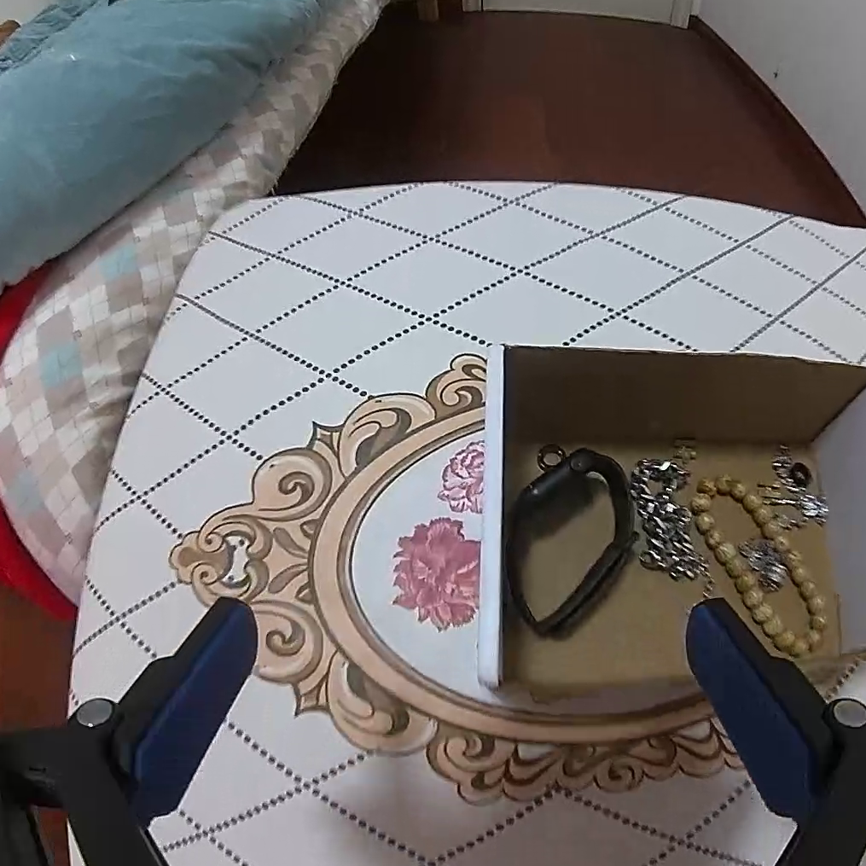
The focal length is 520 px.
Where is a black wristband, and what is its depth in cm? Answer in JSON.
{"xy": [556, 479], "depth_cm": 20.6}
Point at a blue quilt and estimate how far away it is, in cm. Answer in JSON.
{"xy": [134, 98], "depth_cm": 26.6}
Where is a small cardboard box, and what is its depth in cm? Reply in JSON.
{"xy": [623, 406], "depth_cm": 21.7}
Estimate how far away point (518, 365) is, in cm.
19.6
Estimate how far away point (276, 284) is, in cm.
30.4
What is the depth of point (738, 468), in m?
0.24
